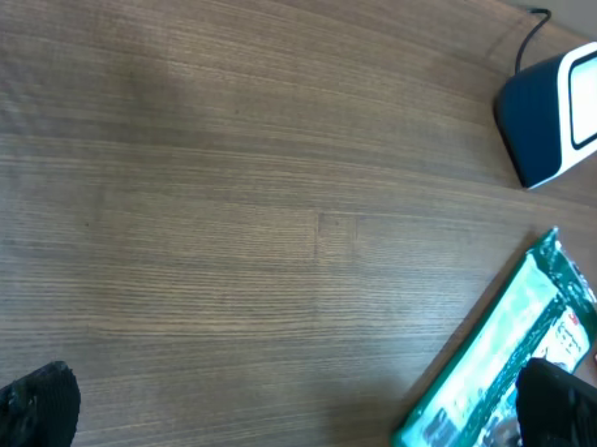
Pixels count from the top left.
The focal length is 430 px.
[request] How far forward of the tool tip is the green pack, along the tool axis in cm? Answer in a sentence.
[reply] The forward distance from the fingertips along the approach axis to the green pack is 27.2 centimeters.
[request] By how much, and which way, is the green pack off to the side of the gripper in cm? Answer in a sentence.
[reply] In the left-right direction, the green pack is displaced from the claw by 24.3 centimeters right.
